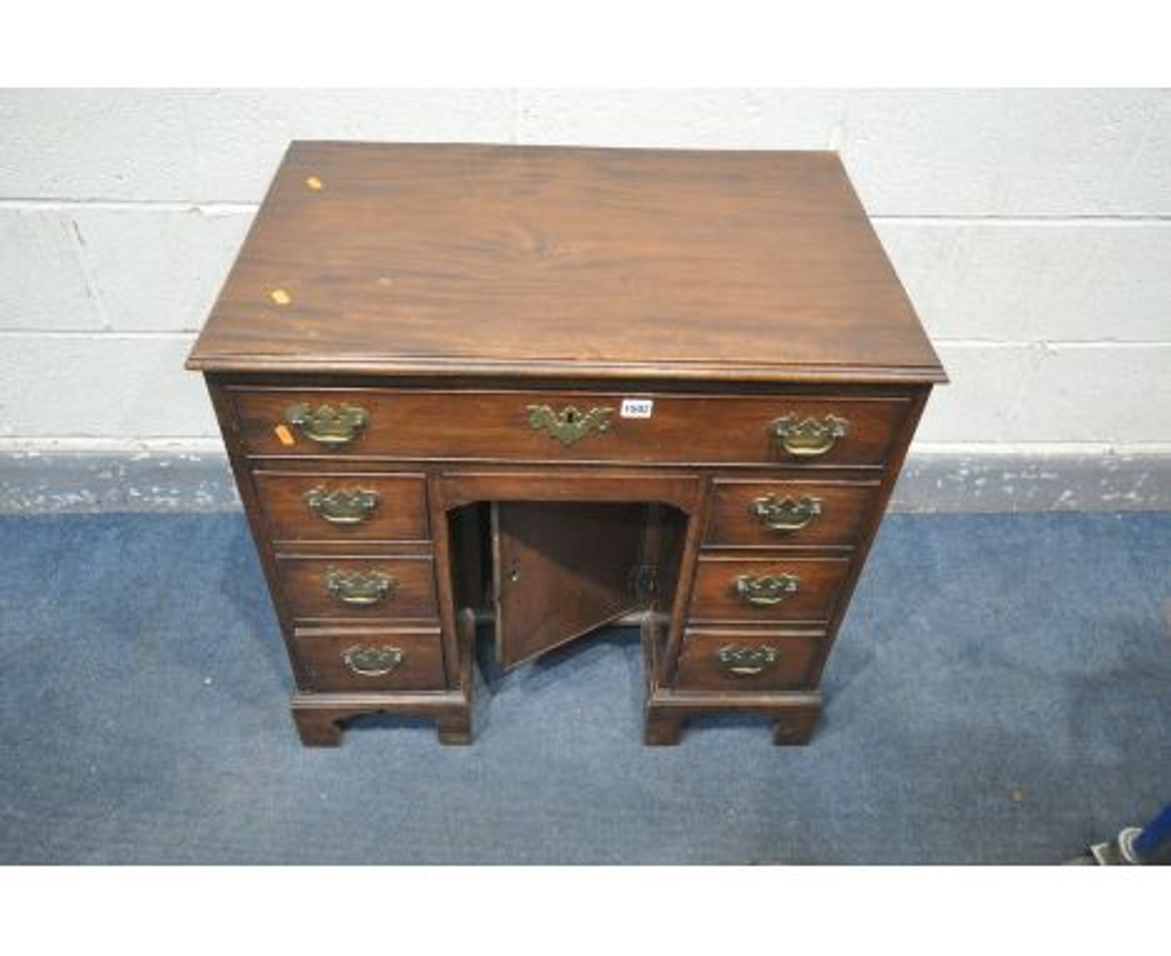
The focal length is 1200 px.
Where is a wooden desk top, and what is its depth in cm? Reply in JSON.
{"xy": [564, 271], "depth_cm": 137.3}
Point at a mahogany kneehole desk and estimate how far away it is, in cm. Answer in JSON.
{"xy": [564, 421], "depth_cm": 132.4}
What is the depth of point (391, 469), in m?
1.375
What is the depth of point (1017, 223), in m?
1.808
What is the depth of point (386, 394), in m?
1.297
